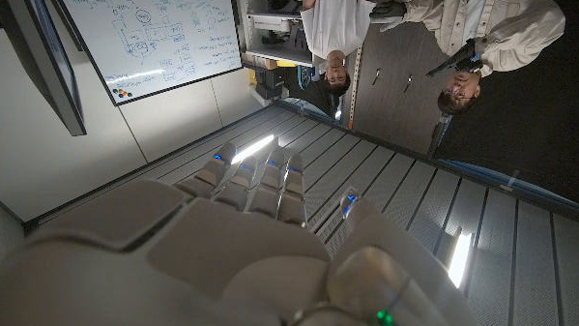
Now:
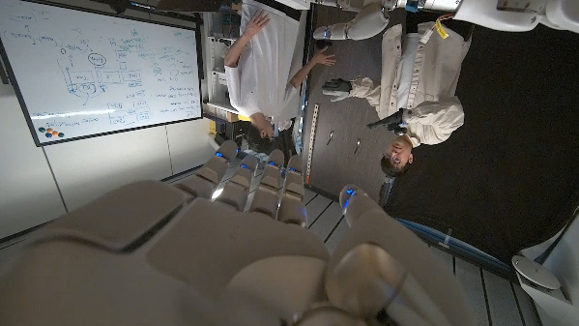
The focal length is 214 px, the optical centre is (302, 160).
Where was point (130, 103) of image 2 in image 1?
[178, 59]
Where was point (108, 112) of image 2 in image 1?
[162, 70]
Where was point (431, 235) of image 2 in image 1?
[491, 177]
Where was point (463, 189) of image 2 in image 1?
[542, 124]
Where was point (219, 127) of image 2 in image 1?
[259, 76]
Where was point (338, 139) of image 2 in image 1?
[386, 77]
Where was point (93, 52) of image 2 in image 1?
[139, 9]
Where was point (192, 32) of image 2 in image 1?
out of view
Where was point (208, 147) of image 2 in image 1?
[250, 98]
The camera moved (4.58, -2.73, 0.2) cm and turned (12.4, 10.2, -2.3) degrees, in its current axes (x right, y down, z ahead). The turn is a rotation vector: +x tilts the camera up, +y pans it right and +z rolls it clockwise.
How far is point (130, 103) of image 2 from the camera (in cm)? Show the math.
In image 1: (178, 59)
Lens distortion: small, but non-square pixels can throw off triangulation
Depth ≈ 167.3 cm
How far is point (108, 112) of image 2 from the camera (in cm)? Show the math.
In image 1: (162, 70)
Lens distortion: small, but non-square pixels can throw off triangulation
Depth ≈ 157.6 cm
